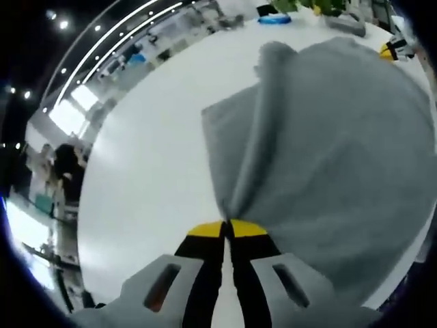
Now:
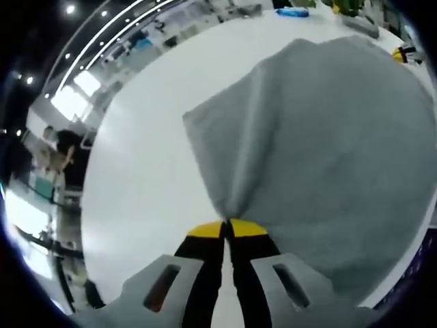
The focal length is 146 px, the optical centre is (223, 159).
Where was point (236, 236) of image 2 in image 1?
on the gripper
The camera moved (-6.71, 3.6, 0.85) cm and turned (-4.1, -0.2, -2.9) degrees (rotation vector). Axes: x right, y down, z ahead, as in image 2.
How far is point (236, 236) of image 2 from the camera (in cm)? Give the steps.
Match in image 1: it moves with the camera, so can't triangulate
Estimated depth ≈ 8.4 cm
